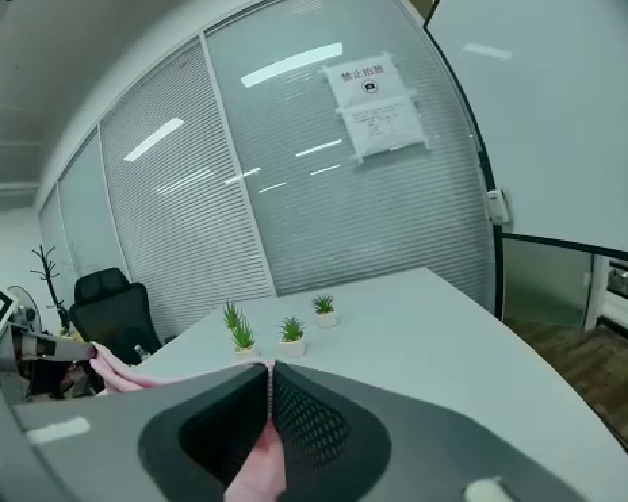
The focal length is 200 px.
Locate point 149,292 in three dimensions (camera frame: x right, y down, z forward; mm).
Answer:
(-1138, 285, 1125)

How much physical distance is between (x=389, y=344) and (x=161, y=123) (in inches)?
59.93

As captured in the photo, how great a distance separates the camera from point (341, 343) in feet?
1.487

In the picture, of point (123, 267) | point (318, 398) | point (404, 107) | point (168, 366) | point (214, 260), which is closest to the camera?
point (318, 398)

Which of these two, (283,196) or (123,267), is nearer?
(283,196)

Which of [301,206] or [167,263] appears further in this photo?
[167,263]

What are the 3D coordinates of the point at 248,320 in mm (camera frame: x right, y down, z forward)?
(-244, 262, 719)

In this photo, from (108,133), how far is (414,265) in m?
2.206

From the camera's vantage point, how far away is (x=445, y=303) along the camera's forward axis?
0.498m

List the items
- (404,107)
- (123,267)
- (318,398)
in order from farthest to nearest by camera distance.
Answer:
(123,267) → (404,107) → (318,398)

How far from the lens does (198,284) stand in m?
1.047

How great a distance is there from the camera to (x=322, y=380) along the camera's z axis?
84 millimetres

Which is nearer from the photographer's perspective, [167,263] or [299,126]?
[299,126]

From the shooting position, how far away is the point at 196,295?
106.0 centimetres

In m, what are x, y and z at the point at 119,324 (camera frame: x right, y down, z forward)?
(-1.153, 0.435, 0.846)

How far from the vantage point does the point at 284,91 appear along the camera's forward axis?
0.840 meters

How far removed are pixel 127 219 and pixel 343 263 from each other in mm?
1432

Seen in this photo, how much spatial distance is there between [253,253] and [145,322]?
87.2cm

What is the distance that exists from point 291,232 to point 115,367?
0.832m

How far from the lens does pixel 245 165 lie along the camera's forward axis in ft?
3.008

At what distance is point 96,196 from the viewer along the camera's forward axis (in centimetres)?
107.4

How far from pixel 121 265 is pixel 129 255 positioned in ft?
0.552

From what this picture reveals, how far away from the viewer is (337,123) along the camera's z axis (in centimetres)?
84.6
